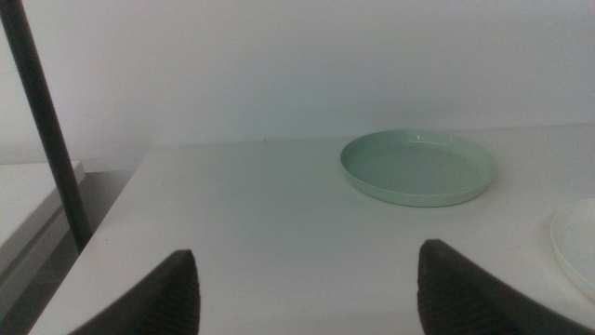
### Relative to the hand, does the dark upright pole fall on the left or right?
left

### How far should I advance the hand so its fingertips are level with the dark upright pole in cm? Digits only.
26.4

